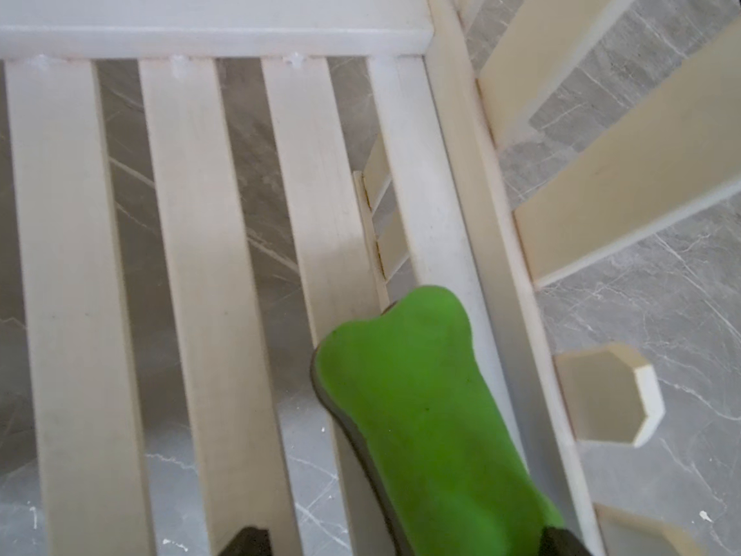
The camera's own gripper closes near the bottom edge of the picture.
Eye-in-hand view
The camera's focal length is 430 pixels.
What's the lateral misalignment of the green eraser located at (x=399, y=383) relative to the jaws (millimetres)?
1 mm right
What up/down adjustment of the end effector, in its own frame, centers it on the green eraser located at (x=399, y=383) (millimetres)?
29 mm up
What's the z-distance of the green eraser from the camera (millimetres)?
approx. 100 mm
